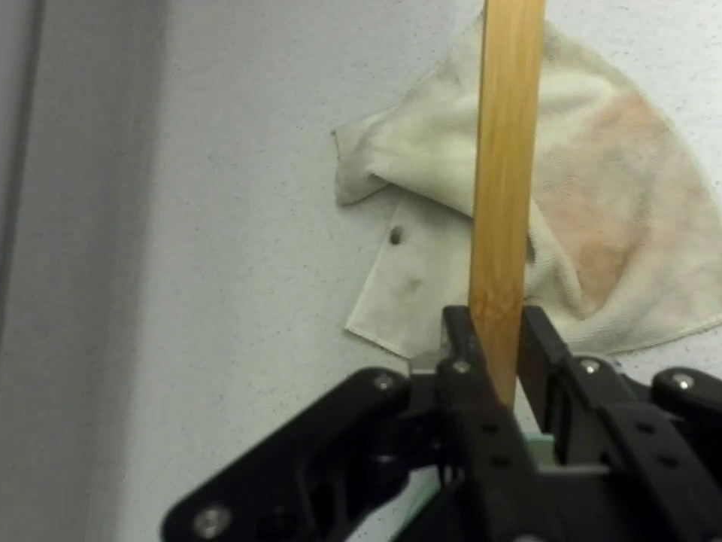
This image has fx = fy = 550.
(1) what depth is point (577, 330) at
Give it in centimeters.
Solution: 33.7cm.
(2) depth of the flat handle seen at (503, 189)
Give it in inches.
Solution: 6.1in.
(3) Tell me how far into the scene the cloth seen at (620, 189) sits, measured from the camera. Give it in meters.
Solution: 0.352m.
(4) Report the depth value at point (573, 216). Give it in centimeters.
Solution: 36.4cm.
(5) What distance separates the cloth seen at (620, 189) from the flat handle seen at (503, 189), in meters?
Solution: 0.237m.
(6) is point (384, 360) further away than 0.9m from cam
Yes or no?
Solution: No.
